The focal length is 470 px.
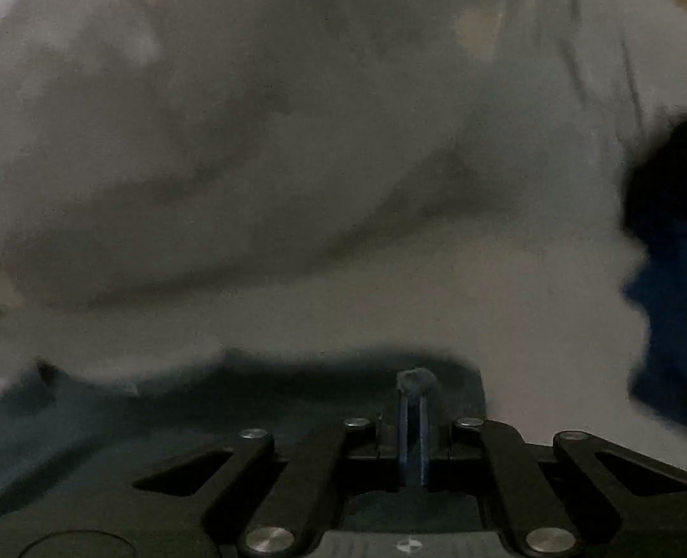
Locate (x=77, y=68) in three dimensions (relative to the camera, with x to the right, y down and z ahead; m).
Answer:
(-0.241, -0.181, 0.336)

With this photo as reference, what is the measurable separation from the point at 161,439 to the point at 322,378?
12.4 centimetres

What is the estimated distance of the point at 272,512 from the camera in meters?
0.067

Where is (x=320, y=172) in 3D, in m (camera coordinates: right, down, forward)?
(-0.024, -0.101, 0.444)

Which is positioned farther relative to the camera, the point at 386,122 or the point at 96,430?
the point at 386,122

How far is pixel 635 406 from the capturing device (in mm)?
336

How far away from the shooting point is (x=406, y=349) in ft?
1.237

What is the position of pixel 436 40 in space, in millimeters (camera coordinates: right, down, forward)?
(94, -263, 464)

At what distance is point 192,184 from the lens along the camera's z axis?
39.7 centimetres

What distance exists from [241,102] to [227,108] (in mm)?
14

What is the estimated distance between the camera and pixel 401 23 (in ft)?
1.462

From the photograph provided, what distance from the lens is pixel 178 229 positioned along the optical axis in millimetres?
403

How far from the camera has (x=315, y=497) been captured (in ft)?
0.235

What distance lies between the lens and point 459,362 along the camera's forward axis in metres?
0.371

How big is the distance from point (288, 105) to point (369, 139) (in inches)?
3.52

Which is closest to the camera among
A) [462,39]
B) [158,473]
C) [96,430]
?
[158,473]

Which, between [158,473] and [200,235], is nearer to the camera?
[158,473]

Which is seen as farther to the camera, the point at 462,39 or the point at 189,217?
the point at 462,39

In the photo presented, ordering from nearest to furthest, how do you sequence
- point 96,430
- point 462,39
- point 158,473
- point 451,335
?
point 158,473 → point 96,430 → point 451,335 → point 462,39

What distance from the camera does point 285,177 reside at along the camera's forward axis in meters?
0.432

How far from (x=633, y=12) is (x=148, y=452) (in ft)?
2.544

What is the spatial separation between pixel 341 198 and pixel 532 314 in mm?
217

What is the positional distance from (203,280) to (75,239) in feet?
0.423
